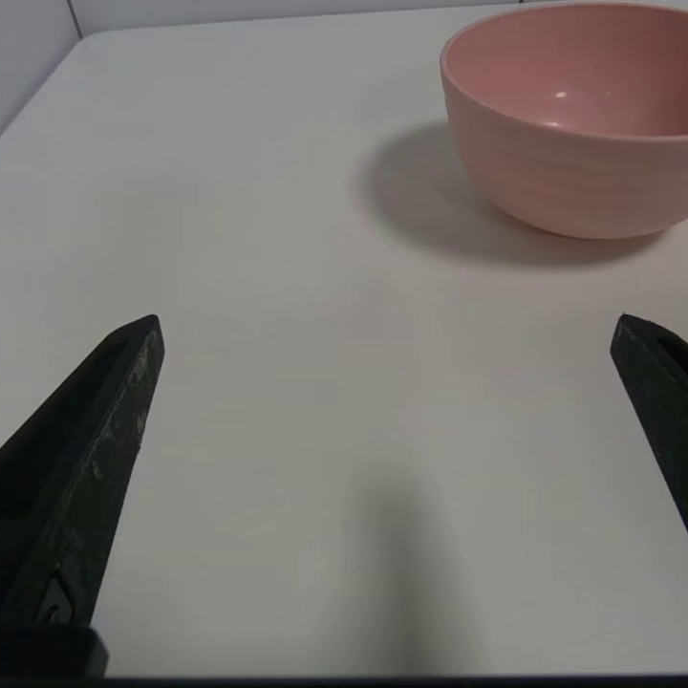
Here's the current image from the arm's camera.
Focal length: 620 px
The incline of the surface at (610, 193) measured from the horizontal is 68 degrees.
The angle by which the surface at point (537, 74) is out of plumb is 20 degrees.
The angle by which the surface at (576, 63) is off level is 75 degrees.
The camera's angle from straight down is 45 degrees.
